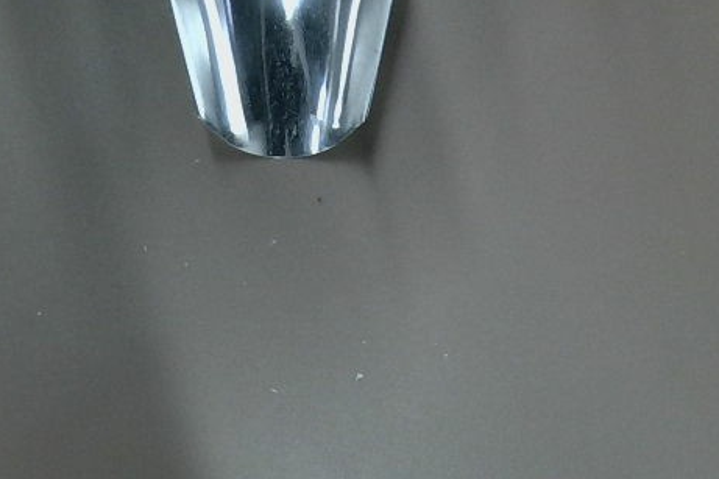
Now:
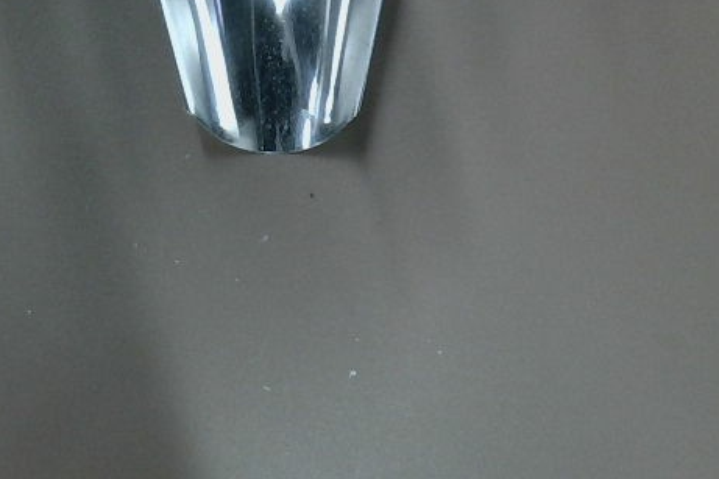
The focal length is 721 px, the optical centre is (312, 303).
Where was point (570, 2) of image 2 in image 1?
[575, 10]
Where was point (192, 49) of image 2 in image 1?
[203, 55]
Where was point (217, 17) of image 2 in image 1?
[227, 24]
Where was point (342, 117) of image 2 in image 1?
[350, 123]
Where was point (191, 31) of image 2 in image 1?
[201, 38]
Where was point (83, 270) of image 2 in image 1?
[93, 273]
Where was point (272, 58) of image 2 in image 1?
[281, 64]
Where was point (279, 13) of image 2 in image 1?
[289, 20]
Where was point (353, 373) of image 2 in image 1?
[359, 376]
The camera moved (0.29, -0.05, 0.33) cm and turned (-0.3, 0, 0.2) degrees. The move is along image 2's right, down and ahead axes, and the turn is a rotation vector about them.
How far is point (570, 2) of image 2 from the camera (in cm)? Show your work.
In image 1: (575, 10)
Lens distortion: small
With the camera's turn undone = (575, 10) rotated by (0.3, 0, -0.2) degrees = (575, 5)
Parallax in x = 575 - 570 = 5 px, too small to triangulate
Estimated depth ~ 30.9 cm
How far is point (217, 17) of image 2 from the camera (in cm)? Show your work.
In image 1: (227, 24)
Lens distortion: small
With the camera's turn undone = (227, 24) rotated by (0.3, 0, -0.2) degrees = (226, 20)
Parallax in x = 226 - 217 = 9 px, too small to triangulate
Estimated depth ~ 28.6 cm
